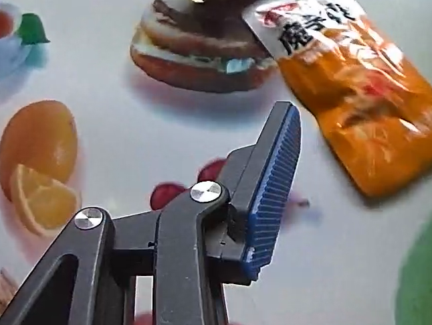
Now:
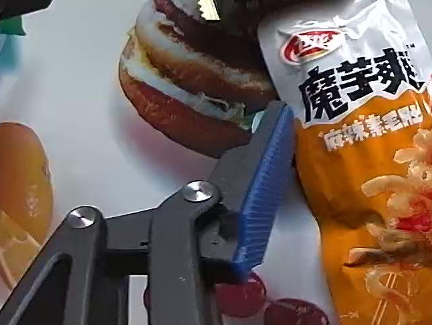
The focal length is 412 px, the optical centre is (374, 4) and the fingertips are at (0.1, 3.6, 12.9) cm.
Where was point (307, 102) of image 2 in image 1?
[286, 44]
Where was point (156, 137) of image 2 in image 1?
[161, 86]
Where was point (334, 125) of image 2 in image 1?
[307, 49]
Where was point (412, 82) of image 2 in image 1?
[349, 18]
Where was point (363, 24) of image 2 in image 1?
out of view
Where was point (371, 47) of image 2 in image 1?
[319, 5]
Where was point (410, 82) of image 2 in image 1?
[348, 18]
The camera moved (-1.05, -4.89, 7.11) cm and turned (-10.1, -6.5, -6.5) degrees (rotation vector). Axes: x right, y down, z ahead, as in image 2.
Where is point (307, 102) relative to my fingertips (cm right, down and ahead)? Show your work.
In image 1: (286, 44)
Lens distortion: small
With the camera's turn undone = (286, 44) rotated by (10.1, 6.5, 6.5) degrees = (334, -36)
Shift in y = -36 - 102 = -138 px
Pixels from centre = -36 - 4 = -40 px
Depth = (focal length * move down - pixels from centre * move ahead) / shift = (412 * (-4.89) - (-40) * 7.11) / (-138) = (-2014.68 - (-284.4)) / (-138) = -1730.28 / (-138) = 12.5 cm
Right of the camera = (x - centre x) * depth / focal length = (307 - 374) * 12.5 / 412 = -2.0 cm
Down from the camera = (y - centre y) * depth / focal length = (102 - 4) * 12.5 / 412 = 3.0 cm
From the fingertips = (right, down, depth) - fingertips = (-2.0, 3.0, 12.5) - (0.1, 3.6, 12.9) = (-2.1, -0.6, -0.4) cm
Is that point where the fingertips would close? maybe
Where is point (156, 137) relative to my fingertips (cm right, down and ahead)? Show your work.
In image 1: (161, 86)
Lens distortion: noticeable, but triangulation still works here
With the camera's turn undone = (161, 86) rotated by (10.1, 6.5, 6.5) degrees = (216, -10)
Shift in y = -10 - 137 = -147 px
Pixels from centre = -10 - 4 = -14 px
Depth = (focal length * move down - pixels from centre * move ahead) / shift = (412 * (-4.89) - (-14) * 7.11) / (-147) = (-2014.68 - (-99.54)) / (-147) = -1915.14 / (-147) = 13.0 cm
Right of the camera ≈ -8.0 cm
Down from the camera ≈ 4.8 cm
From the fingertips = (right, down, depth) - fingertips = (-8.0, 4.8, 13.0) - (0.1, 3.6, 12.9) = (-8.1, 1.2, 0.1) cm
Is that point where the fingertips would close? no
